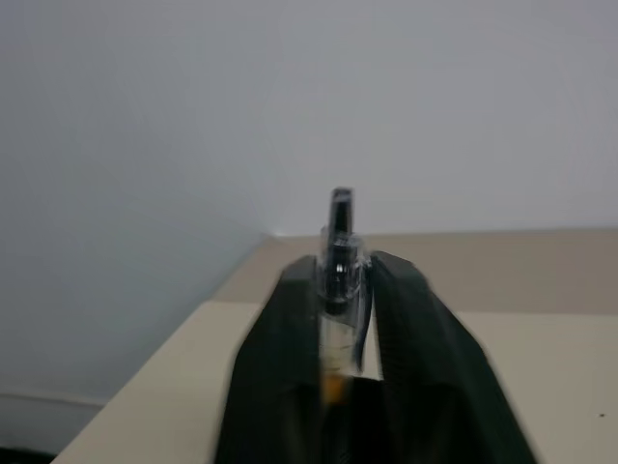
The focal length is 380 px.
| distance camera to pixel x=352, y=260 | 3.6in |
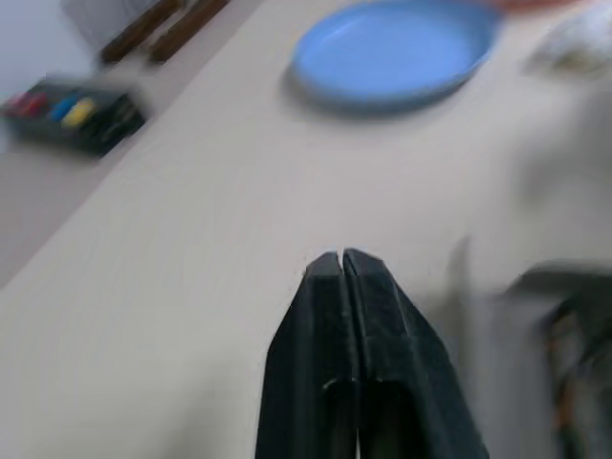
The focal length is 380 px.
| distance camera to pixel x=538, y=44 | 12.5in |
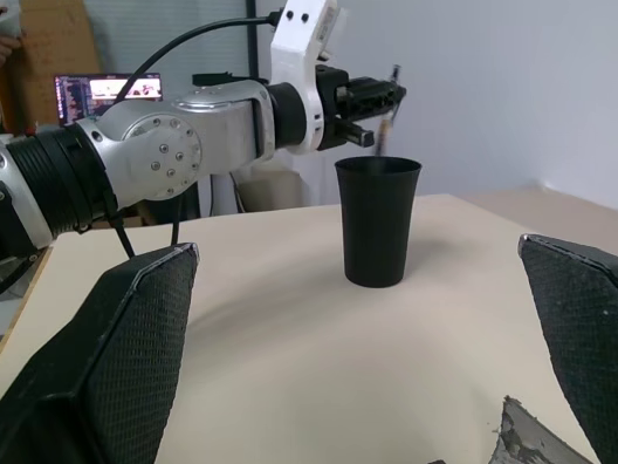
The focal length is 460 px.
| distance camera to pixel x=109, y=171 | 10.3in |
